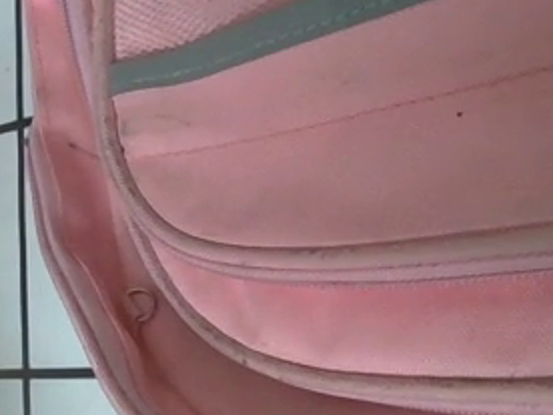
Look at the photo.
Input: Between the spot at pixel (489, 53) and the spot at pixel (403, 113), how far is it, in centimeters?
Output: Approx. 2.0 cm
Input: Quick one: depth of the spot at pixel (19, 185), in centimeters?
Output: Approx. 31.0 cm
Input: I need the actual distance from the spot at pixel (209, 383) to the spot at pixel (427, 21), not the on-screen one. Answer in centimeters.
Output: Approx. 10.3 cm
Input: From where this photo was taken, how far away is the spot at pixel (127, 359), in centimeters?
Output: Approx. 20.5 cm
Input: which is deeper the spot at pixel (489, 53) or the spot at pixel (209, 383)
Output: The spot at pixel (209, 383)
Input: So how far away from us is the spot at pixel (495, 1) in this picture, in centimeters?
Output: Approx. 15.6 cm
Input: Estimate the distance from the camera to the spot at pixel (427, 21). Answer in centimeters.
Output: Approx. 16.4 cm
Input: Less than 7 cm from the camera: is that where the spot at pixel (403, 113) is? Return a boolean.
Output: False
